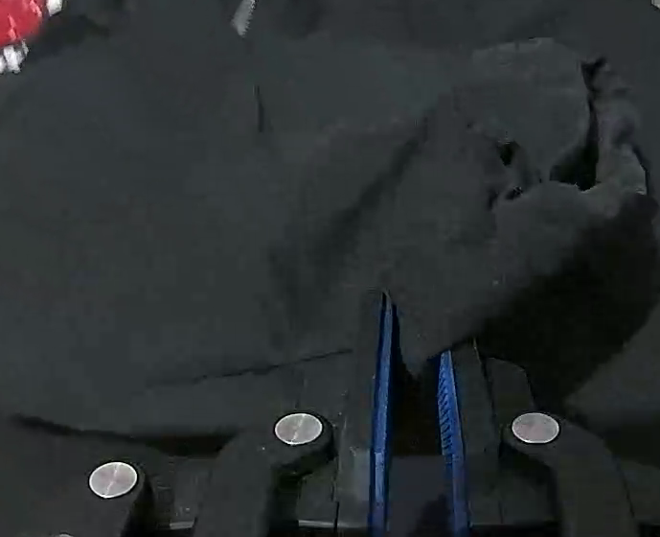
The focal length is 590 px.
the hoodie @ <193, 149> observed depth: 0.254 meters
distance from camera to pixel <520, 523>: 0.069 meters
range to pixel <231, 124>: 0.250 meters
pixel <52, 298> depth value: 0.256 meters
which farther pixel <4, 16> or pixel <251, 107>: pixel <4, 16>
